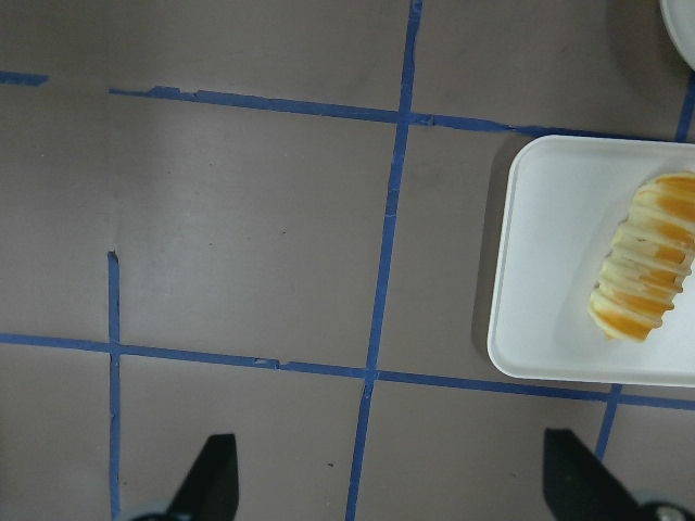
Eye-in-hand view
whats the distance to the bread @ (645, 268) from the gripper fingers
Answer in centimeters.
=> 34.8 cm
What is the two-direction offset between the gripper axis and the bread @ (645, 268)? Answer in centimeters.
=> right by 23.2 cm, up by 2.8 cm
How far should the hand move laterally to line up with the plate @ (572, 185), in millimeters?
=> right by 181 mm
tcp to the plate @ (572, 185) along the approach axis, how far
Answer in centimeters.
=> 28.6 cm
